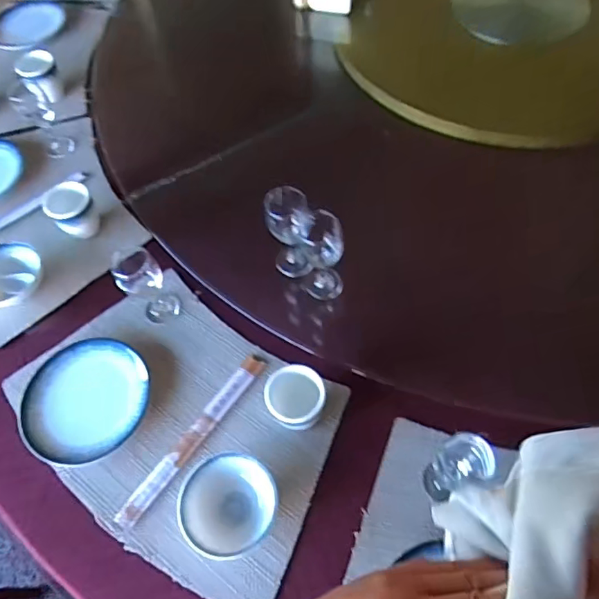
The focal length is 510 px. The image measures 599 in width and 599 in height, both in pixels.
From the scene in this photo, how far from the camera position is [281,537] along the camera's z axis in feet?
2.004

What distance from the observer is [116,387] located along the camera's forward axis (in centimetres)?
70.4

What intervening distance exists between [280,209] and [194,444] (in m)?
0.331

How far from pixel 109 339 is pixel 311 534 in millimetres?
396

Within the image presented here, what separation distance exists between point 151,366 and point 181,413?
0.279 ft

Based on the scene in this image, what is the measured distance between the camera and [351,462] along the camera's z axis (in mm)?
650

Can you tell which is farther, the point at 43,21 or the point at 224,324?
the point at 43,21

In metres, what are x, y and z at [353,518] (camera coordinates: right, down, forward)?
(0.066, 0.266, 0.620)

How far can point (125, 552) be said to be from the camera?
61.5 cm

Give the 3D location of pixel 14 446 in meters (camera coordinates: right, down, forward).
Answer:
(-0.392, 0.202, 0.701)

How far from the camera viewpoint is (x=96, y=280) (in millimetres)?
830

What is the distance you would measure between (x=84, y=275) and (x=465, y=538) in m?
0.695

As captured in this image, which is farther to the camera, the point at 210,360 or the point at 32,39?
the point at 32,39

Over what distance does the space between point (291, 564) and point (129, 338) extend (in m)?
0.385

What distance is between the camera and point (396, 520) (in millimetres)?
607

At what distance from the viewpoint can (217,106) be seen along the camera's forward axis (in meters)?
2.457

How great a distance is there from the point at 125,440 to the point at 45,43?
3.293 ft

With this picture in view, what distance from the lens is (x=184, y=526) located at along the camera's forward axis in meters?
0.592

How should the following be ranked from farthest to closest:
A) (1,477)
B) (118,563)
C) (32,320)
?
(32,320), (1,477), (118,563)

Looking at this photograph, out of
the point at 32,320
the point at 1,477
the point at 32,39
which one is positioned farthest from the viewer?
the point at 32,39

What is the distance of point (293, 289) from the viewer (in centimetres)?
83.9

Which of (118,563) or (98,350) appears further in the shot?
(98,350)

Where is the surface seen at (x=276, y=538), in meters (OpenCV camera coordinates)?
(-0.027, 0.285, 0.608)
